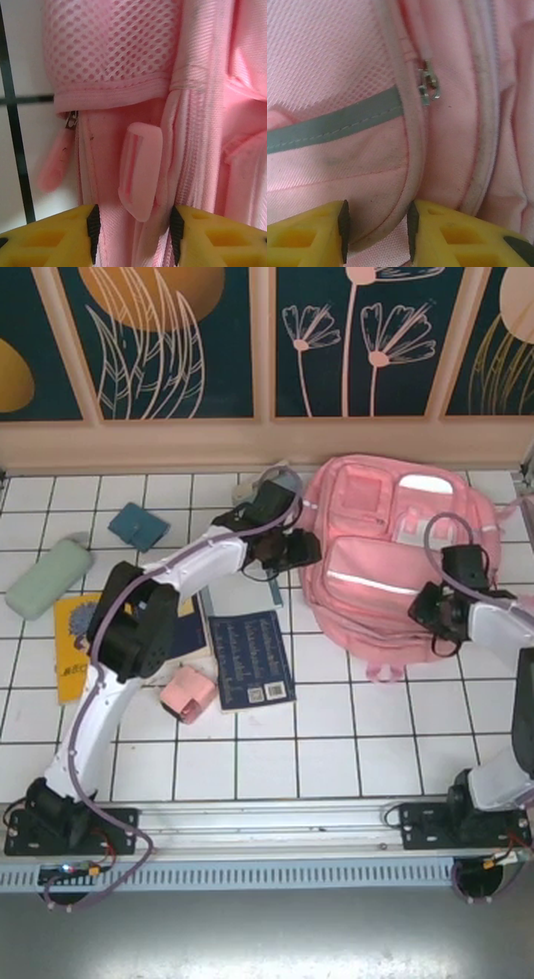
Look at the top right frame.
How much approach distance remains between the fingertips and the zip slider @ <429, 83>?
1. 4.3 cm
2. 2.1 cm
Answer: 2.
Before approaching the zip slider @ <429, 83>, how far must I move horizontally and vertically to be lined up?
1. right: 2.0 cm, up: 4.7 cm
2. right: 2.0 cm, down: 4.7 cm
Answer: 1.
